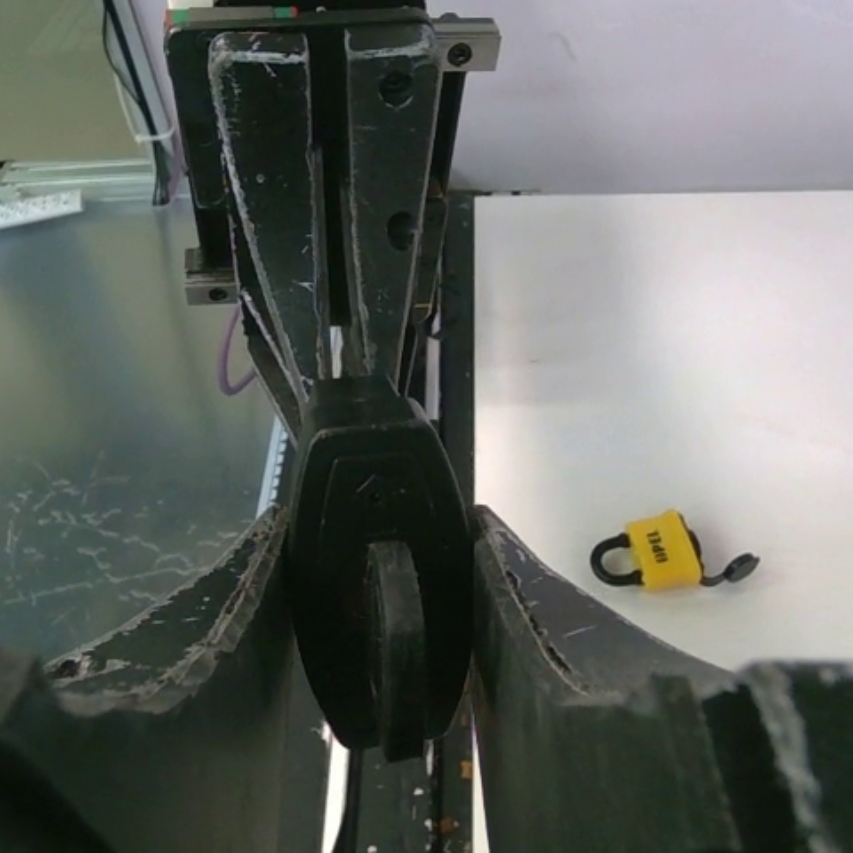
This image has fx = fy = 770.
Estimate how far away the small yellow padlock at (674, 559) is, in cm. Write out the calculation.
Actual size: about 4.8 cm
Edge pixels: (670, 510), (677, 586)
Size in pixels = sqrt((677 - 670)^2 + (586 - 510)^2) = 76 px
Distance from the camera = focal length * actual size / size in pixels = 770 * 4.8 / 76 = 48.6 cm
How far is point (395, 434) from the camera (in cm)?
11.2
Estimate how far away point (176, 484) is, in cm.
57.7
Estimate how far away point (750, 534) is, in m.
0.514
